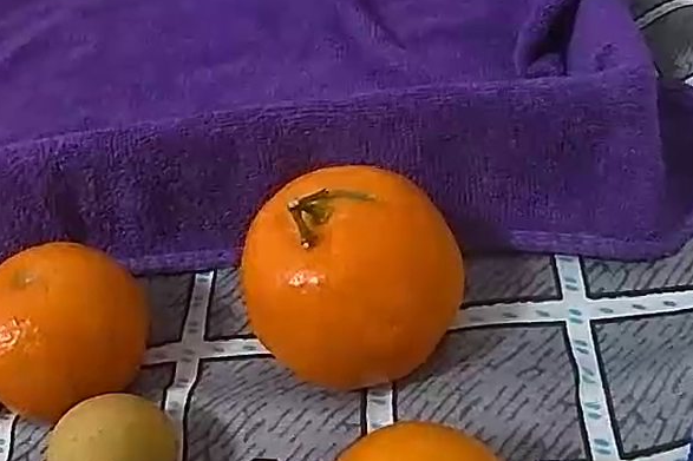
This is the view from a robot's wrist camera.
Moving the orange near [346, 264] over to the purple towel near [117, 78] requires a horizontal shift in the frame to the left.
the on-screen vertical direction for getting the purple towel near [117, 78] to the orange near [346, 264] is down
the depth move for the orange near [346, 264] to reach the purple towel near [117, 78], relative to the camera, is farther
